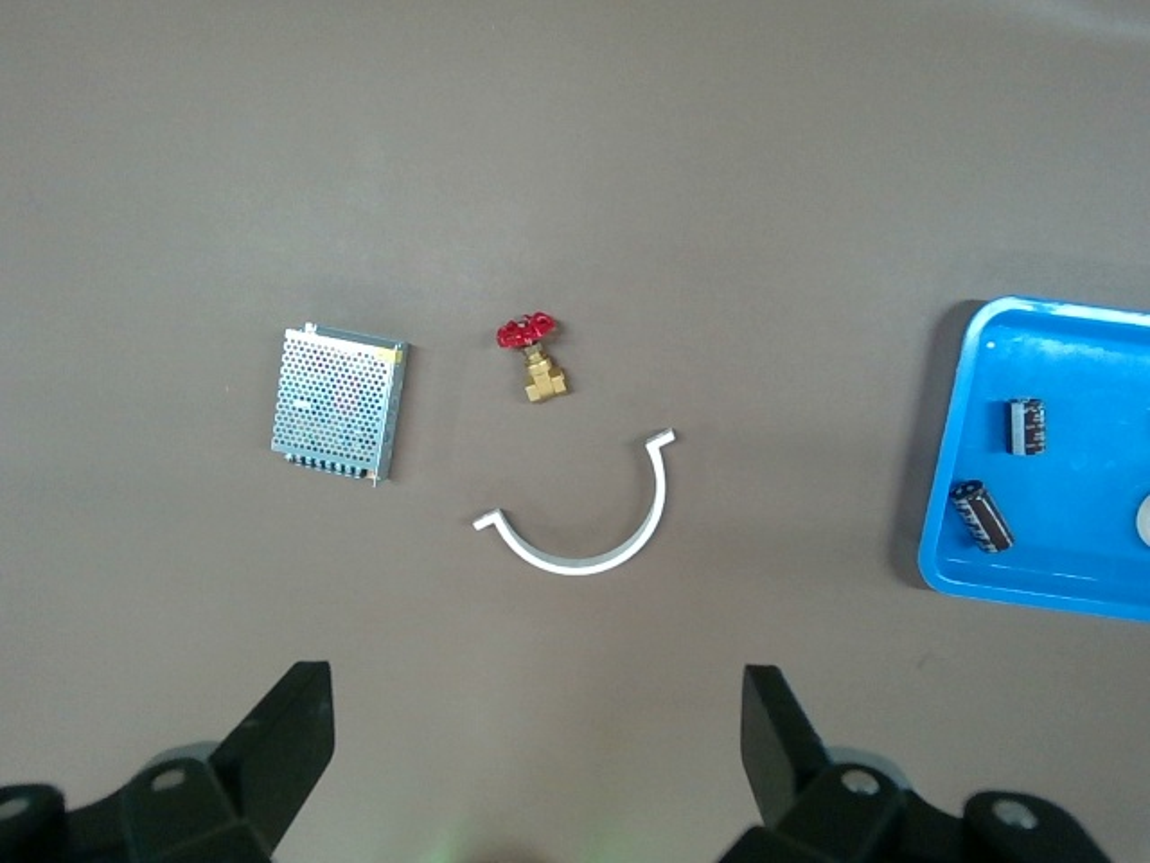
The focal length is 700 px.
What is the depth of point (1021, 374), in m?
0.614
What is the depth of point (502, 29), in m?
0.594
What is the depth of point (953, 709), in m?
0.666
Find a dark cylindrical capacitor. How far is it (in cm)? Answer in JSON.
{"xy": [973, 498], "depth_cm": 60.5}
